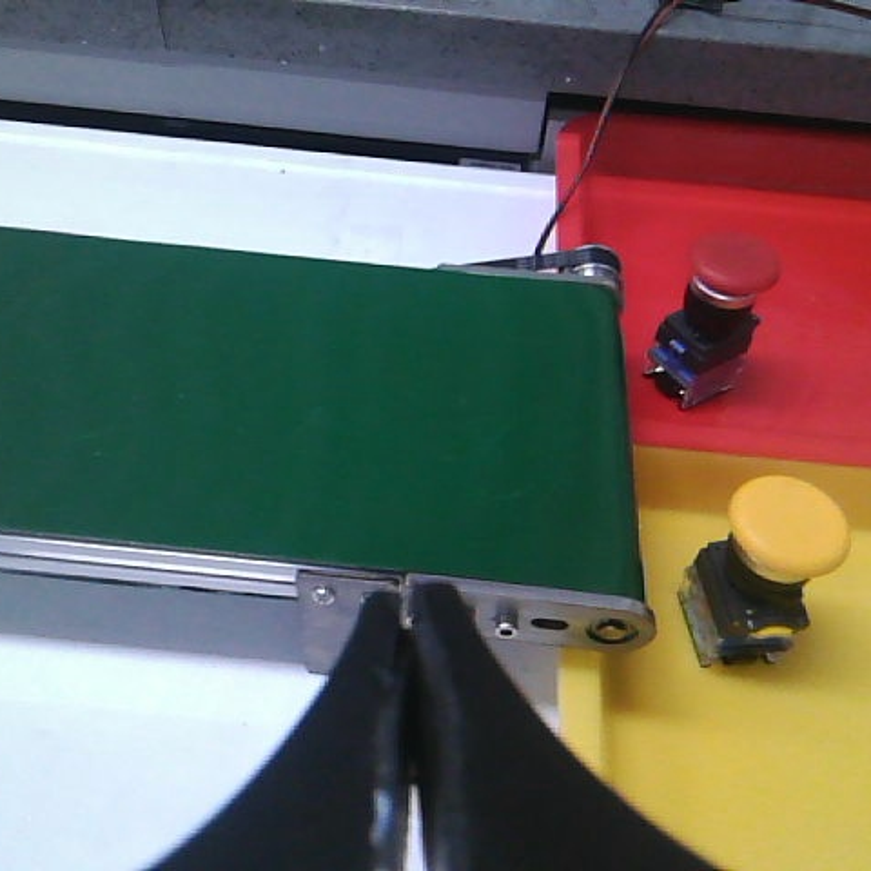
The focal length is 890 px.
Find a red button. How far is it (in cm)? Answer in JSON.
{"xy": [737, 264], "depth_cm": 36.9}
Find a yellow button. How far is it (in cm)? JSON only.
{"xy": [790, 530], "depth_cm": 28.6}
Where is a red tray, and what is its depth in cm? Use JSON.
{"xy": [866, 372], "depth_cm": 43.7}
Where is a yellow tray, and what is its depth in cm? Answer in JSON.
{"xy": [833, 757], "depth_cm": 31.4}
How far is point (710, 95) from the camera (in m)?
0.484
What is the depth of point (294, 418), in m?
0.320
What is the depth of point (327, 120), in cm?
54.3
